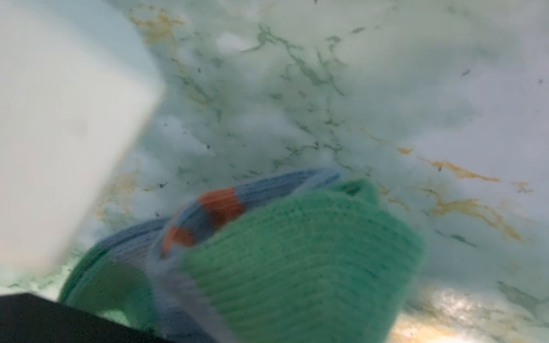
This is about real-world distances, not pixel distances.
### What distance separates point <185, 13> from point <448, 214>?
10.3 centimeters

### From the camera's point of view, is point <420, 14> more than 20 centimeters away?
nope

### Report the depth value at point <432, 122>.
10.0 centimeters

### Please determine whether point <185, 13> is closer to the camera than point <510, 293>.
nope

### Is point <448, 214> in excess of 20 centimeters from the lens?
nope

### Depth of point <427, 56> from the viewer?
9.7 centimeters

